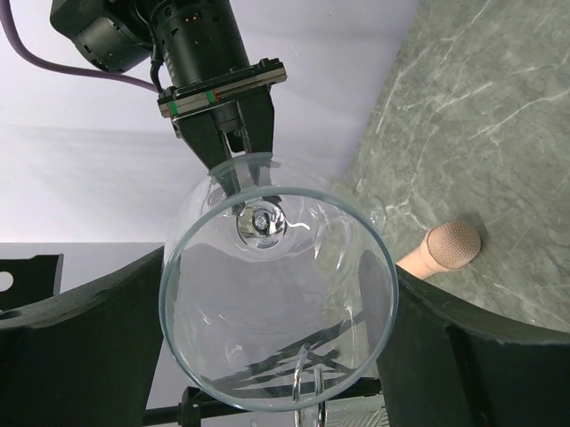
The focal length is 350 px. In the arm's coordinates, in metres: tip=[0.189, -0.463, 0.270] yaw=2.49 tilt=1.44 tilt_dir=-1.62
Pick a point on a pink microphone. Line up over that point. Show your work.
Pink microphone: at (450, 246)
Going straight down, the gripper lands: right of the image
Gap right in the image ≈ -0.147 m
Gap up in the image ≈ 0.003 m
Image right, in the arm's axes = (cos(yaw), sin(yaw)) = (cos(2.49), sin(2.49)) = (-0.795, 0.606)
Image up, in the arm's axes = (-sin(yaw), cos(yaw)) = (-0.606, -0.795)
Move = gap right × image right + gap up × image up = -0.147 × (-0.795, 0.606) + 0.003 × (-0.606, -0.795) = (0.115, -0.091) m
New position = tip + move = (0.189, -0.463) + (0.115, -0.091) = (0.304, -0.554) m
Length of the move = √(0.115² + (-0.091)²) = 0.147 m
Already lined up (within 0.02 m)? 0.147 ≥ 0.02, so no
